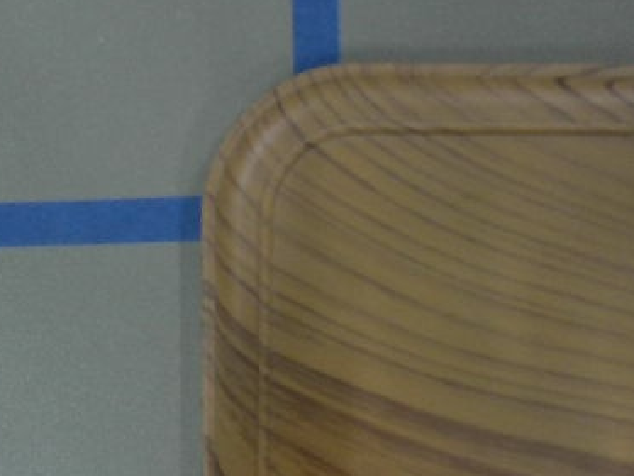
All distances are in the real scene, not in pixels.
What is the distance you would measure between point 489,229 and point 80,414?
97mm

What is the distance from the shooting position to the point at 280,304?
6.38 inches

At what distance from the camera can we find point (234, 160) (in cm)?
16.4

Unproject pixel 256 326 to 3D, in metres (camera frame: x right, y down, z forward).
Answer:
(-0.012, 0.018, 0.163)

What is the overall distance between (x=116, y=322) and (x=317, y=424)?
5.0cm

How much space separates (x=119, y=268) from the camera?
171 millimetres

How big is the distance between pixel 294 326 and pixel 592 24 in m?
0.088

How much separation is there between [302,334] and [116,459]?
0.053m

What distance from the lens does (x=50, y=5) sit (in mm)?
167

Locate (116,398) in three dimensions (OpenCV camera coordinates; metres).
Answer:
(-0.045, 0.036, 0.172)

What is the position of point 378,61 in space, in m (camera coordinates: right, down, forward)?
(0.013, -0.037, 0.171)

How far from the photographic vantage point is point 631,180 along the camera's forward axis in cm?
16.2

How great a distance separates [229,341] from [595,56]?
3.81 inches

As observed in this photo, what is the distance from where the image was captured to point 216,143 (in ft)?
0.560

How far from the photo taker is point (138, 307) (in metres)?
0.172

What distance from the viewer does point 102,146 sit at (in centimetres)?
16.9

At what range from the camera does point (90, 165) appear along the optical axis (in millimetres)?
169

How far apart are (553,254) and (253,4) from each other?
80 millimetres
